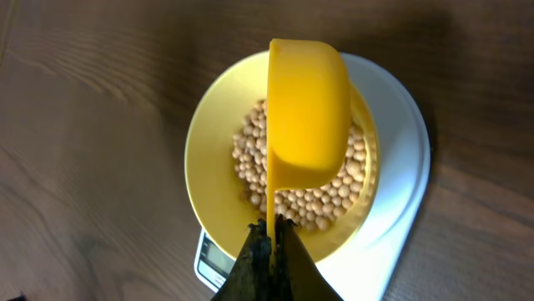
finger-to-bowl at (225, 212) gap	8.7 cm
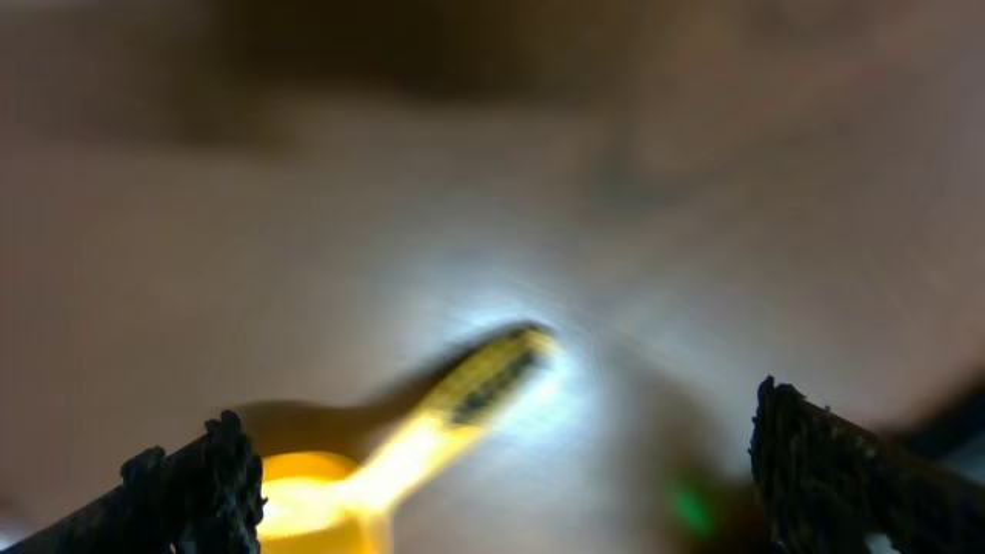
finger-to-yellow scoop at (333, 499) gap	13.7 cm
